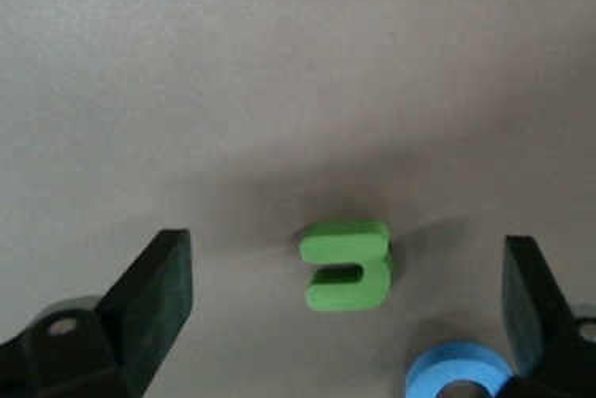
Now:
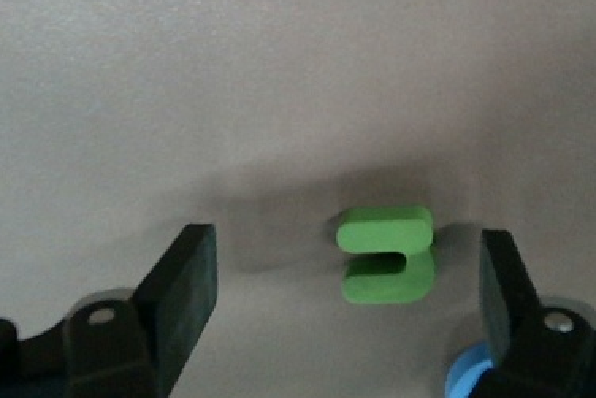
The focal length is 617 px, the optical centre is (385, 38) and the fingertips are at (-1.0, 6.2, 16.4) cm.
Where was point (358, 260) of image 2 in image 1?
[320, 270]
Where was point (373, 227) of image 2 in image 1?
[333, 241]
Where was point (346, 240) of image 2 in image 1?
[308, 252]
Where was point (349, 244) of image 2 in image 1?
[311, 257]
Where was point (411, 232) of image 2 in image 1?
[368, 245]
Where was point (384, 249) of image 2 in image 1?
[343, 261]
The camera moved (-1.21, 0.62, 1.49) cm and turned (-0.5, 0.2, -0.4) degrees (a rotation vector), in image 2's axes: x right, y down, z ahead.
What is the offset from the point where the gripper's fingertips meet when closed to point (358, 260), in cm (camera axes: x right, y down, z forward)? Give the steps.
Same point in image 1: (320, 270)
Lens distortion: small
Without the rotation = (320, 270) rotated by (0.5, -0.2, 0.4) degrees = (316, 263)
Disparity in x = 316 − 358 = -42 px
Pixels from centre = 316 − 385 = -69 px
Depth = (focal length × move right − pixels from centre × move ahead) / disparity = (617 × (-1.21) − (-69) × 1.49) / (-42) = (-746.57 − (-102.81)) / (-42) = -643.76 / (-42) = 15.3 cm
Right of the camera = (x − centre x) × depth / focal length = (358 − 385) × 15.3 / 617 = -0.7 cm
Down from the camera = (y − centre y) × depth / focal length = (260 − 38) × 15.3 / 617 = 5.5 cm
Offset = (right, down, depth) − fingertips = (-0.7, 5.5, 15.3) − (-1.0, 6.2, 16.4) = (0.3, -0.7, -1.1) cm
Between the fingers? yes
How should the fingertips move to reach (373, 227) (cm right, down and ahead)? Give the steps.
Same point in image 1: (333, 241)
Lens distortion: small
Without the rotation = (333, 241) rotated by (0.5, -0.2, 0.4) degrees = (330, 235)
Disparity in x = 330 − 373 = -43 px
Pixels from centre = 330 − 385 = -55 px
Depth = (focal length × move right − pixels from centre × move ahead) / disparity = (617 × (-1.21) − (-55) × 1.49) / (-43) = (-746.57 − (-81.95)) / (-43) = -664.62 / (-43) = 15.5 cm
Right of the camera = (x − centre x) × depth / focal length = (373 − 385) × 15.5 / 617 = -0.3 cm
Down from the camera = (y − centre y) × depth / focal length = (227 − 38) × 15.5 / 617 = 4.7 cm
Offset = (right, down, depth) − fingertips = (-0.3, 4.7, 15.5) − (-1.0, 6.2, 16.4) = (0.7, -1.5, -0.9) cm
Between the fingers? maybe
